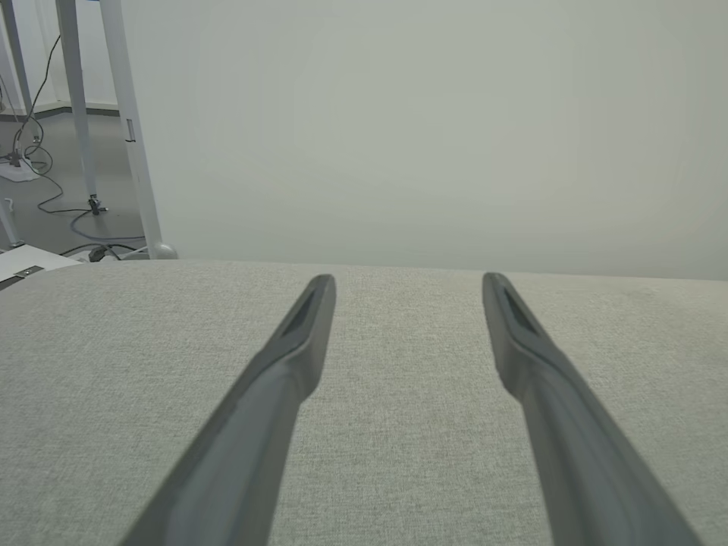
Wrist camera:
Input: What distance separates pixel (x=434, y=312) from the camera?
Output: 33.5cm
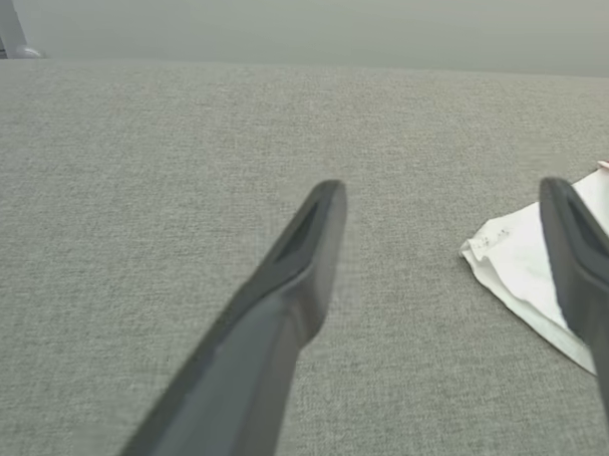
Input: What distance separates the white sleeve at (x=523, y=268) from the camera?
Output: 20.7cm
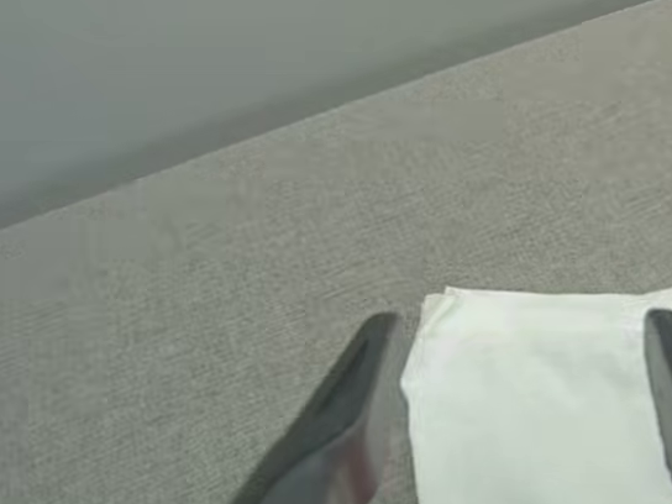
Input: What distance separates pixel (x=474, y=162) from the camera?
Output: 23.7cm
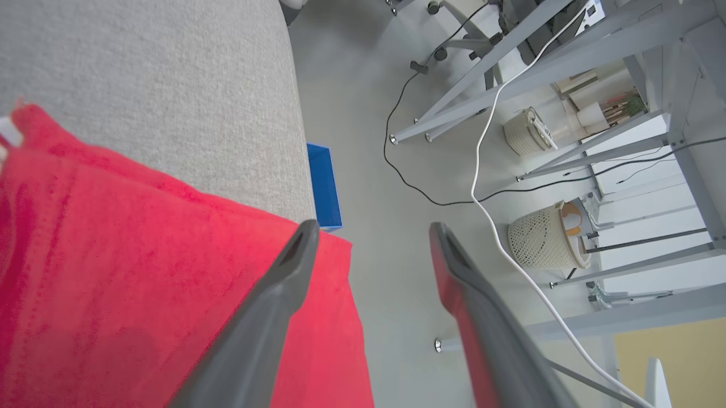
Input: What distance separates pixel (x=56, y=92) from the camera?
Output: 12.2cm
